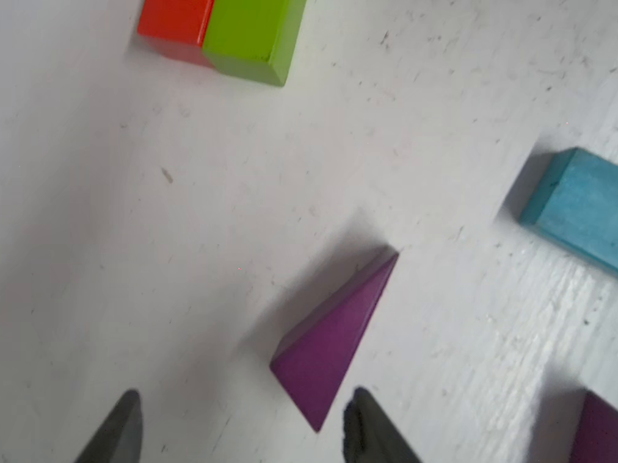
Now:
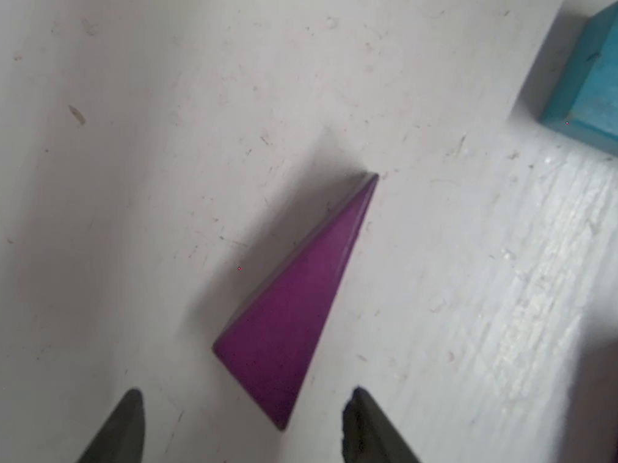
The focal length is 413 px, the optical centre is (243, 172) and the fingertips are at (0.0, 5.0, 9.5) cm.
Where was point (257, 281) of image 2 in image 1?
[299, 319]
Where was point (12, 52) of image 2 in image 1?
[120, 122]
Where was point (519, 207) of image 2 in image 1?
[501, 284]
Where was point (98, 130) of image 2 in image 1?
[182, 188]
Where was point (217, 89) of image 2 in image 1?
[278, 169]
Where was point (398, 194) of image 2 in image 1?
[411, 264]
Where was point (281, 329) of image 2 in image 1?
[321, 358]
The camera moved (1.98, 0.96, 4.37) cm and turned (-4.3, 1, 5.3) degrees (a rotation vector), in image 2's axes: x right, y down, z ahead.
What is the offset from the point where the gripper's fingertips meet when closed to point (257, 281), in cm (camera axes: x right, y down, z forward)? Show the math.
Match in image 1: (299, 319)
Lens distortion: small
With the camera's turn undone = (299, 319) rotated by (4.3, -1, -5.3) degrees = (302, 279)
Shift in x = 302 − 257 = 45 px
Pixels from centre = 302 − 243 = 59 px
Depth = (focal length × move right − pixels from centre × move ahead) / shift = (413 × 1.98 − 59 × 4.37) / 45 = (817.74 − 257.83) / 45 = 559.91 / 45 = 12.4 cm
Right of the camera ≈ 0.4 cm
Down from the camera ≈ 3.1 cm
From the fingertips = (right, down, depth) − fingertips = (0.4, 3.1, 12.4) − (0.0, 5.0, 9.5) = (0.4, -1.9, 2.9) cm
Between the fingers? no
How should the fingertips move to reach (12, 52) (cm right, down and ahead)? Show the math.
Match in image 1: (120, 122)
Lens distortion: small
With the camera's turn undone = (120, 122) rotated by (4.3, -1, -5.3) degrees = (105, 102)
Shift in x = 105 − 12 = 93 px
Pixels from centre = 105 − 243 = -138 px
Depth = (focal length × move right − pixels from centre × move ahead) / shift = (413 × 1.98 − (-138) × 4.37) / 93 = (817.74 − (-603.06)) / 93 = 1420.8 / 93 = 15.3 cm
Right of the camera ≈ -8.6 cm
Down from the camera ≈ -4.2 cm
From the fingertips = (right, down, depth) − fingertips = (-8.6, -4.2, 15.3) − (0.0, 5.0, 9.5) = (-8.6, -9.2, 5.8) cm
Between the fingers? no
